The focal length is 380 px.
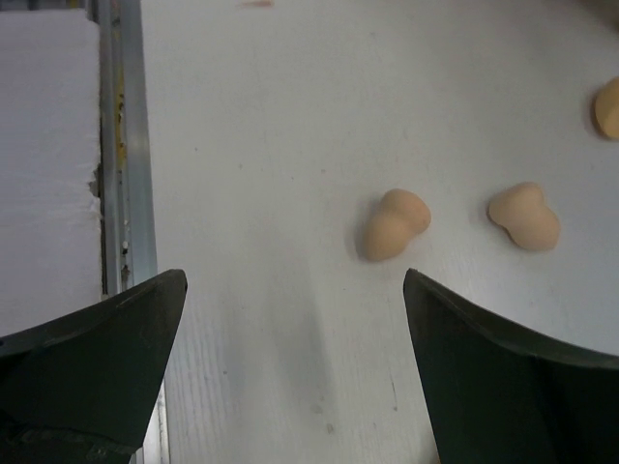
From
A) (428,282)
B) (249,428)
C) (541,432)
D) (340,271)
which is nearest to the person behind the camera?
(541,432)

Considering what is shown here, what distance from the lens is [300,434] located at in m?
0.255

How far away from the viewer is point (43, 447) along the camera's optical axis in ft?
0.241

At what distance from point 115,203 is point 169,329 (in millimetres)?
194

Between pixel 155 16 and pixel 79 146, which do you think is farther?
pixel 155 16

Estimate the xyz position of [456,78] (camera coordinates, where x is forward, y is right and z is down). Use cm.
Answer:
(33.8, 13.2, -14.3)

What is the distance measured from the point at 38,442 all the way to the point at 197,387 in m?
0.197

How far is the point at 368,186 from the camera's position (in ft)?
1.001

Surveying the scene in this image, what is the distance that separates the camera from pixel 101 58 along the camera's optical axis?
0.317 metres

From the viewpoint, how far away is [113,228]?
0.932 ft

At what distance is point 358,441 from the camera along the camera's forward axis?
0.843 ft

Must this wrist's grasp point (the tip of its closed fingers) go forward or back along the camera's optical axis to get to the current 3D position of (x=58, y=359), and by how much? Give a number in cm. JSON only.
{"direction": "back", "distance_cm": 7.5}

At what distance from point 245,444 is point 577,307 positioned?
10.64 inches

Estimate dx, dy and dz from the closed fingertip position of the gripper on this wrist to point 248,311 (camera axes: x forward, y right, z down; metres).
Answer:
(0.123, -0.038, 0.037)

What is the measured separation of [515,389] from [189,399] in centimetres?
23.5

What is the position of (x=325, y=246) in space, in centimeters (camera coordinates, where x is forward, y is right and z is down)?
(29.0, 1.2, 0.6)

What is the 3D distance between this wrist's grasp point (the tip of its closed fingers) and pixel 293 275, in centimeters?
13.3

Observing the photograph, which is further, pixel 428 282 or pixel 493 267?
pixel 493 267

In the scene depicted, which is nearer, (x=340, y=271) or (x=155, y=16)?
(x=340, y=271)

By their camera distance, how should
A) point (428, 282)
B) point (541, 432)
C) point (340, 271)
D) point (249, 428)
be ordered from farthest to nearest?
point (340, 271) > point (249, 428) > point (428, 282) > point (541, 432)

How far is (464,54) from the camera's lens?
34.5 cm

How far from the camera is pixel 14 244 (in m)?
0.269

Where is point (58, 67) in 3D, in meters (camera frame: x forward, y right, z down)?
(0.307, -0.206, -0.140)

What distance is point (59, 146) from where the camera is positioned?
0.290m

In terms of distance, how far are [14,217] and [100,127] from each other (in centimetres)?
9.1

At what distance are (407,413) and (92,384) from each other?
232 mm

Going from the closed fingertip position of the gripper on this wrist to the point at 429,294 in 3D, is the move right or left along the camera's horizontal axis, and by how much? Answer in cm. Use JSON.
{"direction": "right", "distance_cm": 4.4}
